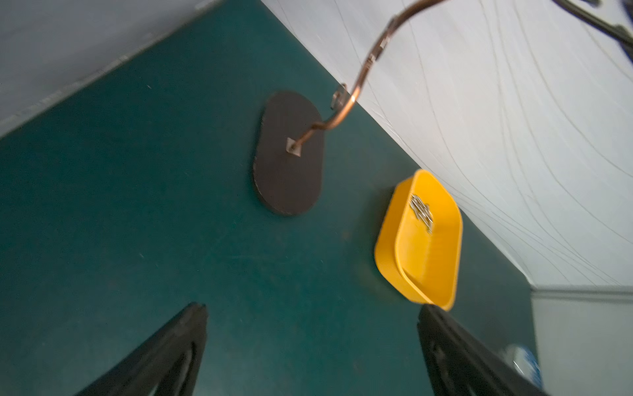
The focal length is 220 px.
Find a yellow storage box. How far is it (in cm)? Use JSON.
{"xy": [418, 245], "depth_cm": 48.6}
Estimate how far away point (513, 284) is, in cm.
65.3
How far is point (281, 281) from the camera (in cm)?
31.4
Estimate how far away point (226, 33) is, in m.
0.387
